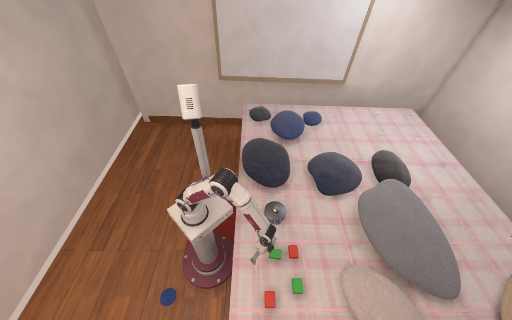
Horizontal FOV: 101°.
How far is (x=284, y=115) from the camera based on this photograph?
7.799 ft

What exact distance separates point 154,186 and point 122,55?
1637 mm

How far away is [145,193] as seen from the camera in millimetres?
2419

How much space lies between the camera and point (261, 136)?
2225 millimetres

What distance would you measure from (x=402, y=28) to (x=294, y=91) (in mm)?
1344

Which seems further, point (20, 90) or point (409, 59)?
point (409, 59)

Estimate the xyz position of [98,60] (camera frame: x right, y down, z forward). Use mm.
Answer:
(-1853, -1170, 2493)

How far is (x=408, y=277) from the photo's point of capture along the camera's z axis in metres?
1.291

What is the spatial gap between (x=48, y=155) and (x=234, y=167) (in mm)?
1795

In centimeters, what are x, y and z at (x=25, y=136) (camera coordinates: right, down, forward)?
(-185.2, -18.9, 170.3)

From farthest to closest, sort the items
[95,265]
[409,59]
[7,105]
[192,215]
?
[409,59] → [95,265] → [7,105] → [192,215]

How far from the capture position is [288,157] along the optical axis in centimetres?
193.1

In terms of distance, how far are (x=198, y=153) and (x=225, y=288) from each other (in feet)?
4.324

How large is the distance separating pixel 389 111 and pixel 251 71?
5.894ft

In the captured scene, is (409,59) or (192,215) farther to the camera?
(409,59)

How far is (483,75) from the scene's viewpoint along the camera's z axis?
7.672ft

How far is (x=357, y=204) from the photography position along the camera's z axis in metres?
1.706

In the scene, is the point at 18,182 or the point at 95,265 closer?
the point at 18,182

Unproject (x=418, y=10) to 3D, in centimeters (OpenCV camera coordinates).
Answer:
(172.0, -158.3, 224.4)

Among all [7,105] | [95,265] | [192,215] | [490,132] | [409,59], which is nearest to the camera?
[192,215]

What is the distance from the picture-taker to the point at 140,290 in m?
1.777

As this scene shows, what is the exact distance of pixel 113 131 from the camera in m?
2.798

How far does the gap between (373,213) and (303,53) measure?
195.9 cm
